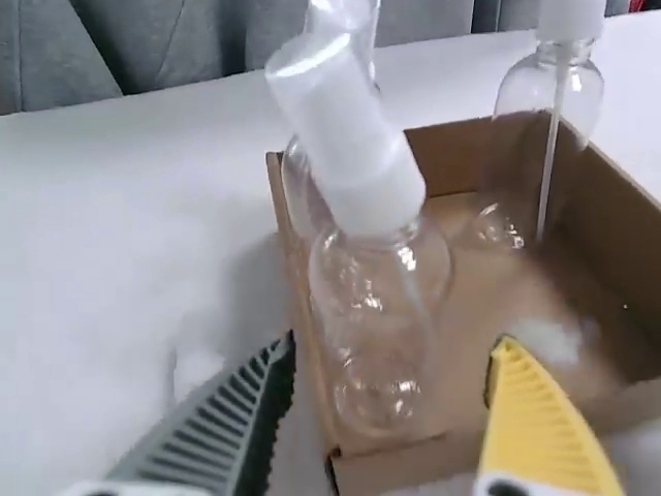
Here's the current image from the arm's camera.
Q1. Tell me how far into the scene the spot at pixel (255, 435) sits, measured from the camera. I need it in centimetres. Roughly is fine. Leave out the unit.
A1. 9

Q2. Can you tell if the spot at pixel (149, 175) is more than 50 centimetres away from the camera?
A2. nope

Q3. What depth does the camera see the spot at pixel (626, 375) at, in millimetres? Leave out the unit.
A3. 195

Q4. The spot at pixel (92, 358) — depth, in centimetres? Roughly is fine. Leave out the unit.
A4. 20

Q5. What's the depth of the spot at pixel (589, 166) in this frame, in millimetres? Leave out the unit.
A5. 215

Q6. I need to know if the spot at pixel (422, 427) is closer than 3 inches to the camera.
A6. nope

